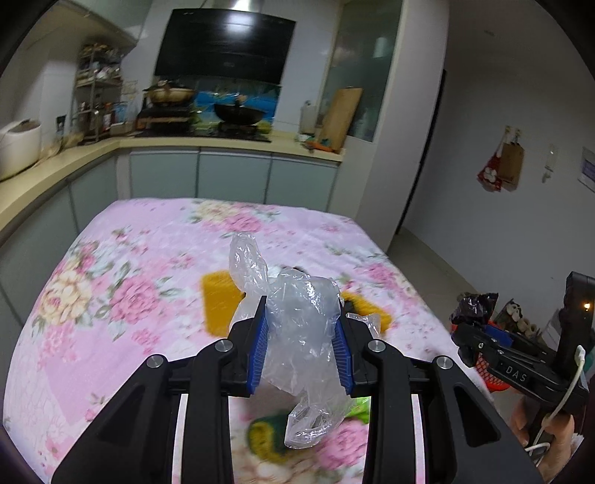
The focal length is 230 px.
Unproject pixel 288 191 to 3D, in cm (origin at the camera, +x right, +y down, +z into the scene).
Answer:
(-4.9, -29.5, 120.4)

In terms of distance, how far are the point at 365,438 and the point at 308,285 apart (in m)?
0.18

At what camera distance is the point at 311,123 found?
1437 mm

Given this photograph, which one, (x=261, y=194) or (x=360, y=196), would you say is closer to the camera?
(x=360, y=196)

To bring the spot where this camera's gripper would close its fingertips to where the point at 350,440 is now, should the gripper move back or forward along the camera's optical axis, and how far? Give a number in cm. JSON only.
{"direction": "forward", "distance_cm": 2.6}

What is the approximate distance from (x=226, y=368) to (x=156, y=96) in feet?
4.42

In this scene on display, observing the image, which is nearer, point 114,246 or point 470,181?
point 114,246

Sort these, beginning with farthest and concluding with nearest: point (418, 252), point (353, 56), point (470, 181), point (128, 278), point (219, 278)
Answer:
point (418, 252), point (470, 181), point (353, 56), point (128, 278), point (219, 278)

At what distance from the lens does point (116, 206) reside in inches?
15.74

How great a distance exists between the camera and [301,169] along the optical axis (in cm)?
115.5

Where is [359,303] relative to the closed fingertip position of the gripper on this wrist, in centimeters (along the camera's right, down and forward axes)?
(7.7, 3.4, 13.8)

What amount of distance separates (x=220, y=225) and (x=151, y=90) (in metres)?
1.08

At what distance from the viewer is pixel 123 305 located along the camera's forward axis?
0.23 m

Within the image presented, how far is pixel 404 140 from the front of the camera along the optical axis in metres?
0.93

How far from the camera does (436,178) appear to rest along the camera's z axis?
198.3 cm

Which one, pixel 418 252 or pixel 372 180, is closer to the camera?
pixel 372 180

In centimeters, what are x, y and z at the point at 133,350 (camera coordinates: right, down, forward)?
(-18.0, 11.4, 18.5)

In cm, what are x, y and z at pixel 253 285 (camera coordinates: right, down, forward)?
(-2.4, 2.1, 12.3)

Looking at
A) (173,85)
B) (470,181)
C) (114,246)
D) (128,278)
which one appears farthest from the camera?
(470,181)

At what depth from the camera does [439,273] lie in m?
1.90

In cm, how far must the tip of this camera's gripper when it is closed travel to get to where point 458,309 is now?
18.0

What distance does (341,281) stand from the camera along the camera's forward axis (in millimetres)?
369

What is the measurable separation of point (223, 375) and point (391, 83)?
1125 mm

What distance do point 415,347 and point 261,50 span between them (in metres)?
1.64

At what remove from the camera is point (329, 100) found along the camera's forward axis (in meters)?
1.32

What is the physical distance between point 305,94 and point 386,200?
100.2cm

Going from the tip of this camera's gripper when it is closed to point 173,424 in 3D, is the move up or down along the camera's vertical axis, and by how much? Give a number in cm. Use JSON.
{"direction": "down", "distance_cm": 2.2}
